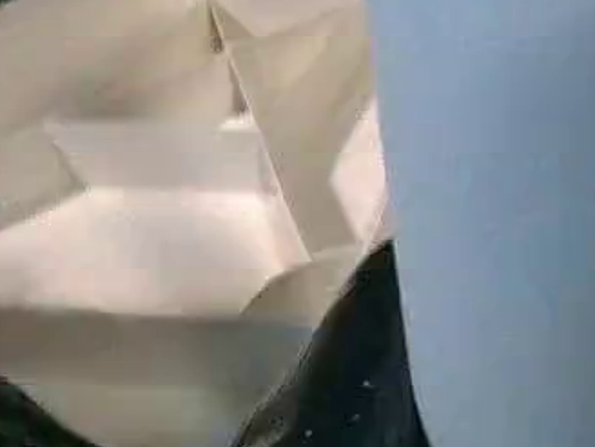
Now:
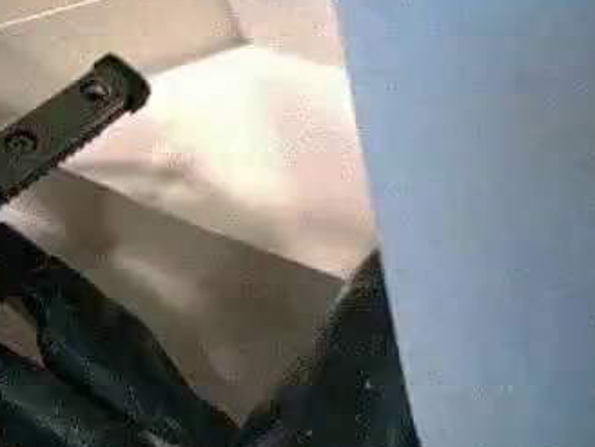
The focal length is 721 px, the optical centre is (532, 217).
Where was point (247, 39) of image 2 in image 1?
[84, 183]
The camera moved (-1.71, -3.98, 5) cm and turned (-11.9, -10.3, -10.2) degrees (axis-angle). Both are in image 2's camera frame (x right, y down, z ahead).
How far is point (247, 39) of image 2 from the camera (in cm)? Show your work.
Same point in image 1: (84, 183)
Lens distortion: too large to triangulate
Depth ≈ 29.3 cm
